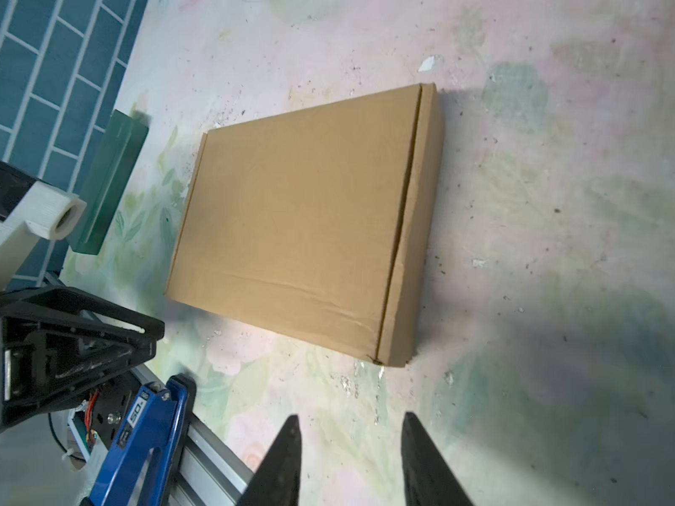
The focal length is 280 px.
[INFO] estimated depth of pixel (180, 458) (cm): 25.7
[INFO] estimated depth of pixel (24, 160) (cm): 49.9
[INFO] estimated depth of pixel (137, 222) (cm): 39.2
[INFO] estimated depth of pixel (662, 487) (cm): 10.6
[INFO] estimated depth of pixel (98, 78) (cm): 55.5
[INFO] estimated depth of pixel (336, 450) (cm): 18.1
